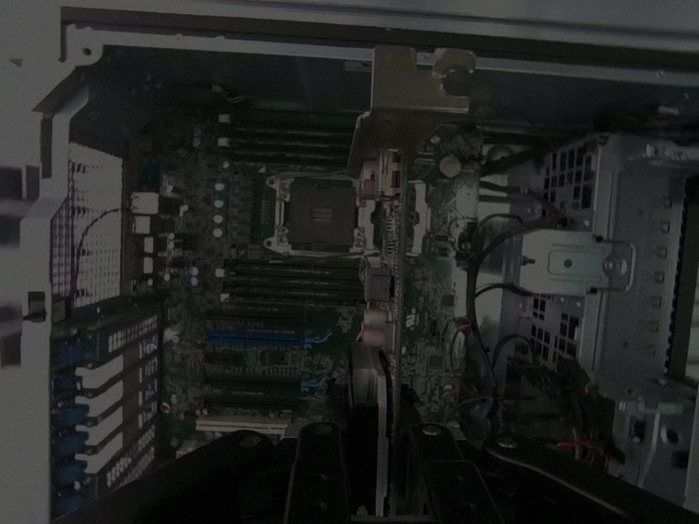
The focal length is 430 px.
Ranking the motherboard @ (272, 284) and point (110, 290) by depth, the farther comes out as the motherboard @ (272, 284).
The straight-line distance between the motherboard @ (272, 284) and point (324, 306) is 2.0in.
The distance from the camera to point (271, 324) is 15.6in.
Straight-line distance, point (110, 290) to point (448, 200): 11.7in.
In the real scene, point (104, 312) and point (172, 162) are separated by 5.7in, point to point.
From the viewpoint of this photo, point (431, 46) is 9.4in away.
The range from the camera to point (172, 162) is 15.2in.
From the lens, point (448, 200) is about 15.5in away.
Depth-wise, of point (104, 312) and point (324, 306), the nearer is point (104, 312).
